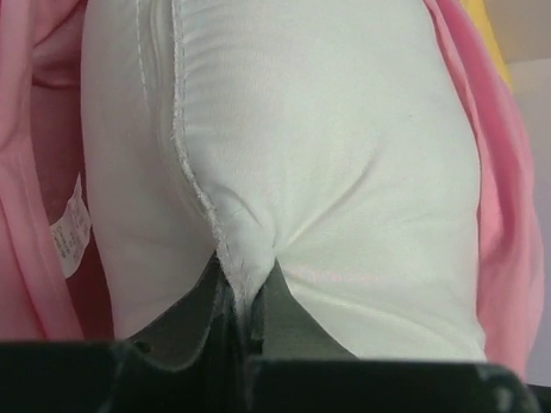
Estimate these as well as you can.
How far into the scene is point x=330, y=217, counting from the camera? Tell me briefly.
16.2 cm, roughly.
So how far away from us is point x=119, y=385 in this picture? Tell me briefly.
Approximately 3.6 cm.
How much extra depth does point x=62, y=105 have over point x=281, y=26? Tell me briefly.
by 7.0 cm
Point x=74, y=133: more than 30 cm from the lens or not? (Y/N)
N
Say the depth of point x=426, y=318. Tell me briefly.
Looks like 18.1 cm.
